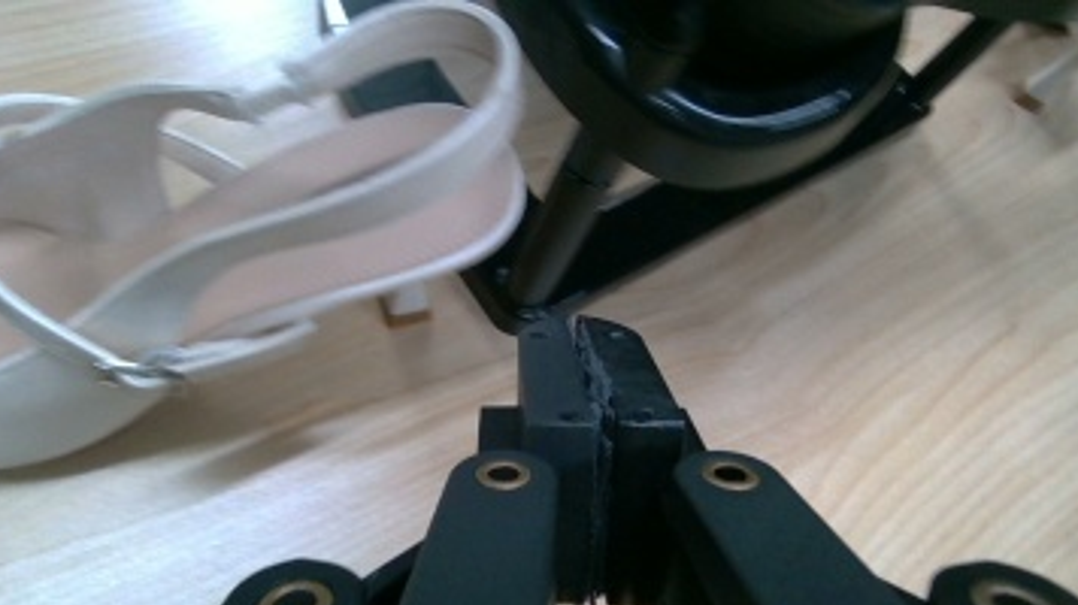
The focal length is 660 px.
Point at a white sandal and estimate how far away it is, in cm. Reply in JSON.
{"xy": [383, 204], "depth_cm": 12.7}
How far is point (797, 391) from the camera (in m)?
0.25
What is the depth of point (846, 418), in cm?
25.0
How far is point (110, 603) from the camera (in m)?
0.17
